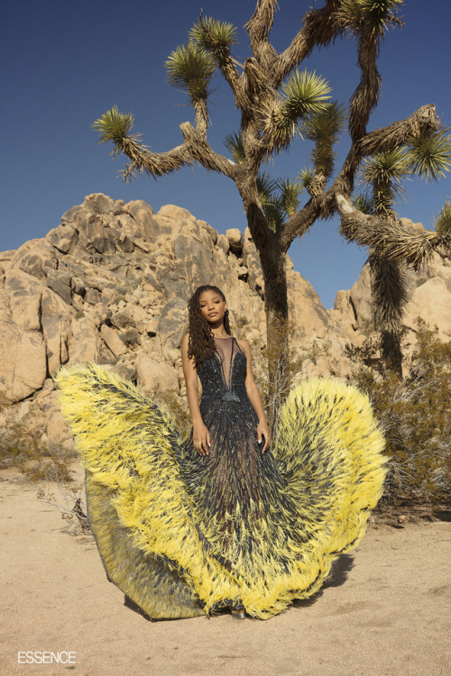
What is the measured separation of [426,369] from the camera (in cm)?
559

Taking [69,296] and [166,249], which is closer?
[69,296]

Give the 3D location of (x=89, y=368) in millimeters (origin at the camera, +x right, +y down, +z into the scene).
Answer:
(-853, 190, 2695)

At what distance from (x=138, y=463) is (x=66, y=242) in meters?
24.1

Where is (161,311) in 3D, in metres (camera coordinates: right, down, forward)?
(-3.45, -1.45, 23.30)

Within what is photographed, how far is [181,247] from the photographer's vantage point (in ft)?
90.2

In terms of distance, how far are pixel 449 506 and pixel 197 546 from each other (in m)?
4.27

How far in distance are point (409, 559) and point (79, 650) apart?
8.58 ft

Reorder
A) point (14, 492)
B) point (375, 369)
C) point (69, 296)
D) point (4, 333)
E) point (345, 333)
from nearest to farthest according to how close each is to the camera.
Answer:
1. point (375, 369)
2. point (14, 492)
3. point (4, 333)
4. point (69, 296)
5. point (345, 333)

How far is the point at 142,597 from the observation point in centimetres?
242

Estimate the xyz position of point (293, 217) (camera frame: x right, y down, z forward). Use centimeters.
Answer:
(124, -219, 781)

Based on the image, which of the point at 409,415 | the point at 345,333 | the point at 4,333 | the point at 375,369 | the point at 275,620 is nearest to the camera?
the point at 275,620

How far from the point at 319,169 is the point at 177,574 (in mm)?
7271

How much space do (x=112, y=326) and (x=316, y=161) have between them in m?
15.2

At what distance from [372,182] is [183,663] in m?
7.54

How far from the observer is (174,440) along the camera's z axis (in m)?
2.67

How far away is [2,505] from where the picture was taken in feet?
21.6

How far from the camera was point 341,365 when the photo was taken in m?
17.3

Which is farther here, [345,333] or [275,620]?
[345,333]

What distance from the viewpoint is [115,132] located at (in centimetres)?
716

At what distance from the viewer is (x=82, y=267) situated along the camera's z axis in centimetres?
2356

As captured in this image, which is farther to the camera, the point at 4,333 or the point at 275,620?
the point at 4,333

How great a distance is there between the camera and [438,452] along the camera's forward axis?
16.0 feet
